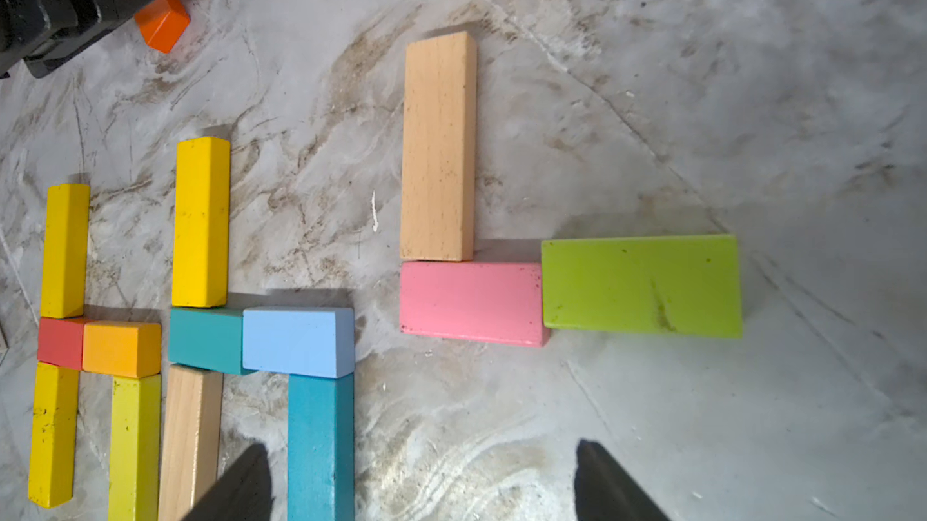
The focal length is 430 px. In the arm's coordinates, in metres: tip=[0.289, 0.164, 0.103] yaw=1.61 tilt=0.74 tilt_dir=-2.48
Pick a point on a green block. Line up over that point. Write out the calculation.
Green block: pixel (641, 284)
Where the gripper would land: (531, 380)
Offset right in the image ≈ 0.041 m
Offset up in the image ≈ 0.036 m
Image right, in the arm's axes = (cos(yaw), sin(yaw)) = (cos(1.61), sin(1.61)) = (-0.039, 0.999)
Image up, in the arm's axes = (-sin(yaw), cos(yaw)) = (-0.999, -0.039)
Move = offset right · image right + offset up · image up = 0.041 · (-0.039, 0.999) + 0.036 · (-0.999, -0.039) = (-0.038, 0.040) m
New position = tip + move = (0.289, 0.164) + (-0.038, 0.040) = (0.251, 0.204) m
Length of the move = √((-0.038)² + 0.040²) = 0.055 m
Already lined up (within 0.02 m)? 0.055 ≥ 0.02, so no
